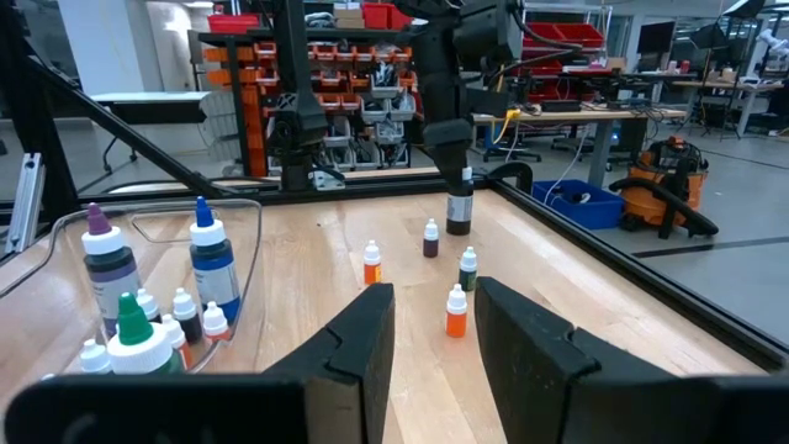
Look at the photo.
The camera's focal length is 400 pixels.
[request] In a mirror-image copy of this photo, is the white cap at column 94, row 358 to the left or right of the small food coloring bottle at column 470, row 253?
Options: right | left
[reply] right
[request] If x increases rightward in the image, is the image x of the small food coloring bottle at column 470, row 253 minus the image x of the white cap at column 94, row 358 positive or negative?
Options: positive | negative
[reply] positive
